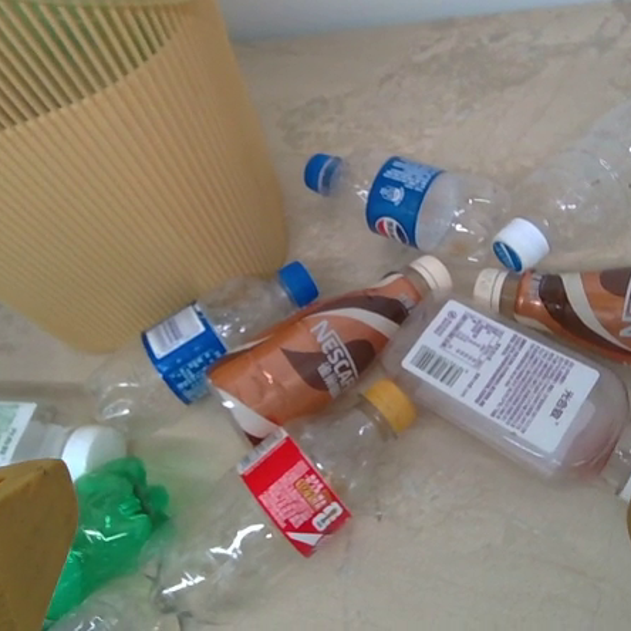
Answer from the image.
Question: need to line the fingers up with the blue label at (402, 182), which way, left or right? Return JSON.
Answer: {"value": "right"}

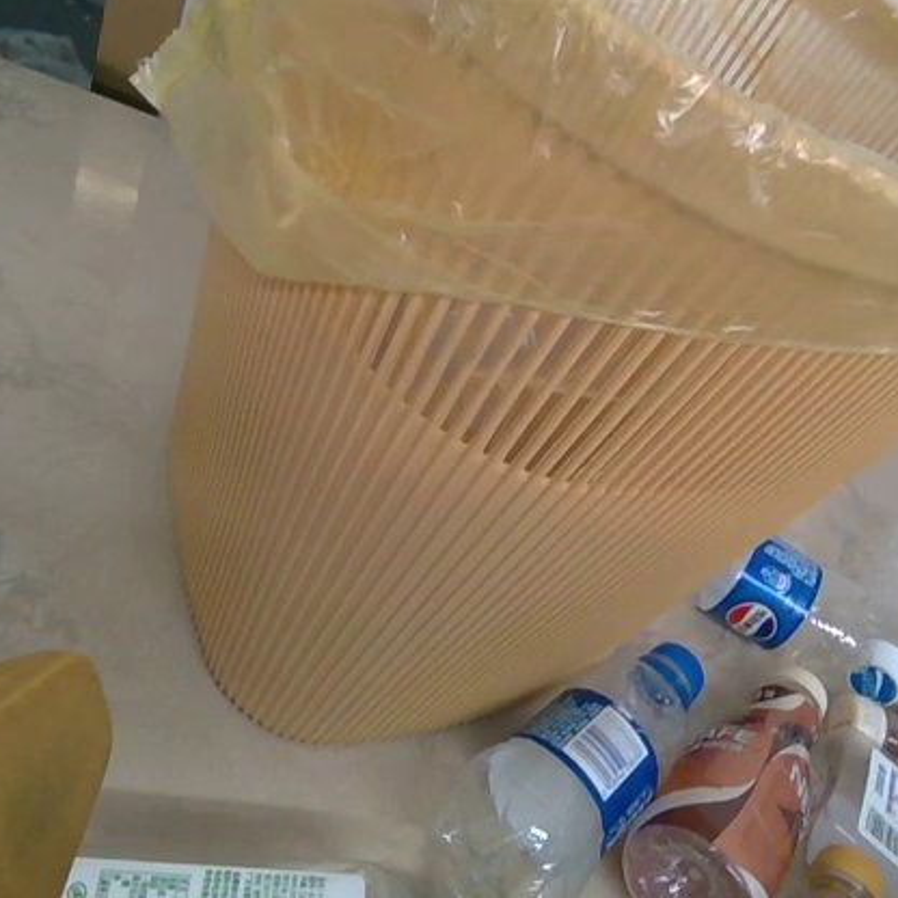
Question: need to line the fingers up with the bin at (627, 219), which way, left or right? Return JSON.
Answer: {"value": "right"}

